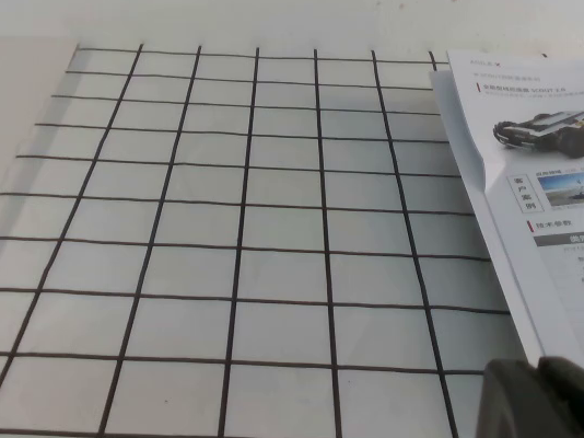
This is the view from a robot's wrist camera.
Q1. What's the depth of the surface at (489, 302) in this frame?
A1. ~34.2 centimetres

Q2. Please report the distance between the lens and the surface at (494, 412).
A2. ~10.4 centimetres

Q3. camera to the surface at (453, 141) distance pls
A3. ~42.3 centimetres

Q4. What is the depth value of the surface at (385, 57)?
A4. ~56.8 centimetres

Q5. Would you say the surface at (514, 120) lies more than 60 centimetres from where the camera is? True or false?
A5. False

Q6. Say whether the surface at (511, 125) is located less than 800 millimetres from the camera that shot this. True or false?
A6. True

